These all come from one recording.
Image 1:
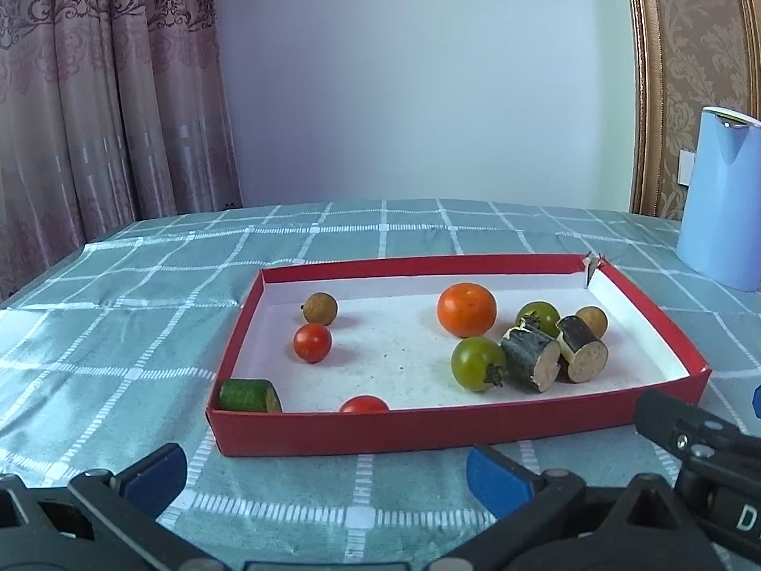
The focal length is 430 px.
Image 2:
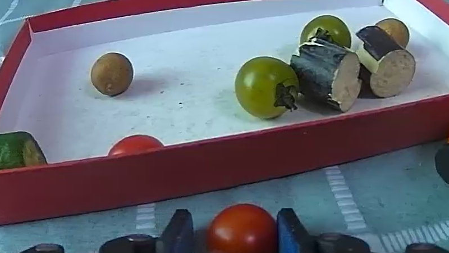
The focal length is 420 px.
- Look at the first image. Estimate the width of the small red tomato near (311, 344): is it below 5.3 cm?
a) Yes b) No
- a
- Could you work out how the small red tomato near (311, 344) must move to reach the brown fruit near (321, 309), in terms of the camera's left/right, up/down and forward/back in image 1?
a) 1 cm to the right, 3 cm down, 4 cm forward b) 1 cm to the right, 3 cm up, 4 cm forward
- b
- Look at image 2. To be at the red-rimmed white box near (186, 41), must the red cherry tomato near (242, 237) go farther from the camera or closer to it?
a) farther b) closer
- a
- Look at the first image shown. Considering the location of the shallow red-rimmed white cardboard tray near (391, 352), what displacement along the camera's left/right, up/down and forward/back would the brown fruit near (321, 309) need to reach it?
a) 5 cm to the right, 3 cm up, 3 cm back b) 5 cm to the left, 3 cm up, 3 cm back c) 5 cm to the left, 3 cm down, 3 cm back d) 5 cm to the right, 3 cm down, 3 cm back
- d
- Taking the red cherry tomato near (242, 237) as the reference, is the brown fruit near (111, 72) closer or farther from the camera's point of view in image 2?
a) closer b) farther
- b
